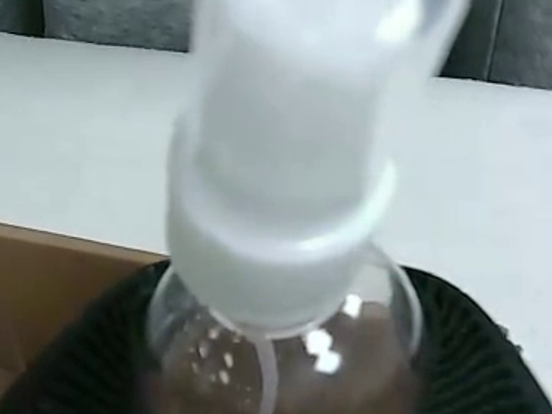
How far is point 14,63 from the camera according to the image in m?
0.279

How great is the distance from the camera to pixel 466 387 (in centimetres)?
9.3

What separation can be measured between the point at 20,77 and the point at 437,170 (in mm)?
162

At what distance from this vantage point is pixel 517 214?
0.695ft

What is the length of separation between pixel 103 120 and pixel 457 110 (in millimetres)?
127

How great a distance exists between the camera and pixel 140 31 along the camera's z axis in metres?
0.349

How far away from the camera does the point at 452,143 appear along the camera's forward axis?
234 mm

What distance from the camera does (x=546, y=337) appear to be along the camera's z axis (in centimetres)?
18.2

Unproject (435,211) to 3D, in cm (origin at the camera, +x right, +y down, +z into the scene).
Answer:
(4.9, 0.1, 21.2)

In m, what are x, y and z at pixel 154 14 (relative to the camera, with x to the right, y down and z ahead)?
(-0.060, -0.095, 0.343)

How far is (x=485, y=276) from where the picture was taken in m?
0.196

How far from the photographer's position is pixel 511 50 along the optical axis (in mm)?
326

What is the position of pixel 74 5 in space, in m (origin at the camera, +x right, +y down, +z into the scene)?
(-0.099, -0.099, 0.343)

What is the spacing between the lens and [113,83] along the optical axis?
270 millimetres
